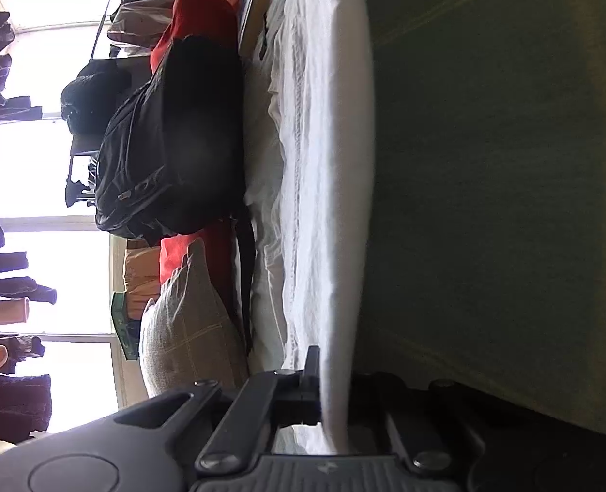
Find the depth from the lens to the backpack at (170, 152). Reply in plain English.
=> Depth: 489 millimetres.
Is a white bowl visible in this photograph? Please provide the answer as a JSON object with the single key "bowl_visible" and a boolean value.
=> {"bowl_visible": false}
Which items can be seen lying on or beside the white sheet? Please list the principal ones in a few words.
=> Black backpack, grey pillow, red fabric
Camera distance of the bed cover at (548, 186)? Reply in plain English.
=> Its depth is about 80 millimetres.
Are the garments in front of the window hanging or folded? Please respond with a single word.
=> Hanging
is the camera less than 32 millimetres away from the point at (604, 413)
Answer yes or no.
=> no
